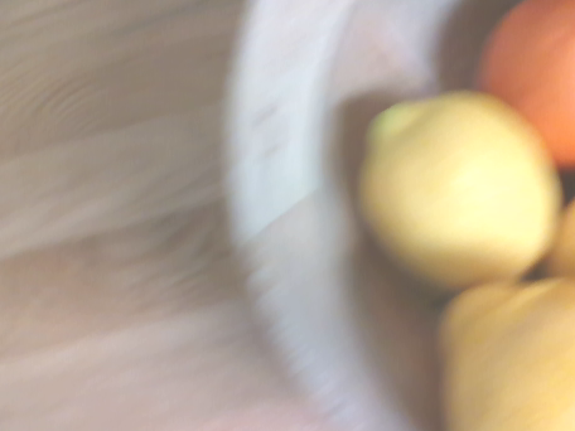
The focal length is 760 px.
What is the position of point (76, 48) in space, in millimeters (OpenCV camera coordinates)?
(-109, -87, 398)

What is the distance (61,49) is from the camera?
1.310 ft

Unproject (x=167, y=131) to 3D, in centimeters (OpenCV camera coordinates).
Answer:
(-6.1, -4.3, 38.8)

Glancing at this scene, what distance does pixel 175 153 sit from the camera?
386mm

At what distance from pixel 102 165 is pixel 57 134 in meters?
0.030

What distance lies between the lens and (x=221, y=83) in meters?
0.389

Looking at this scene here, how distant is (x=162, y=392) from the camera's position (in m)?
0.370

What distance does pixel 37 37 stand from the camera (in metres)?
0.402

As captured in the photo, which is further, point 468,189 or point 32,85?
point 32,85

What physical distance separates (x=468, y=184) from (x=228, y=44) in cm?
15.7

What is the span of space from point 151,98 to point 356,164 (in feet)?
0.394

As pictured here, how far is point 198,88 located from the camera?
1.279 feet

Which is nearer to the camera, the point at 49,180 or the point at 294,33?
the point at 294,33

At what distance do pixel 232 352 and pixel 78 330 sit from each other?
7.7 cm

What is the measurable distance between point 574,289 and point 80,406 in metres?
0.235

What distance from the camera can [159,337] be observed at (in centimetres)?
37.5

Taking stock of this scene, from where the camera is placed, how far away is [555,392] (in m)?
0.249

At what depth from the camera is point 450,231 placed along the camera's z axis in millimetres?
302

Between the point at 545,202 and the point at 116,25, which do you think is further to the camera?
the point at 116,25

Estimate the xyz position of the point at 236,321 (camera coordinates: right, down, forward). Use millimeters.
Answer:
(-25, 52, 372)

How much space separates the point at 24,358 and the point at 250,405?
0.114m
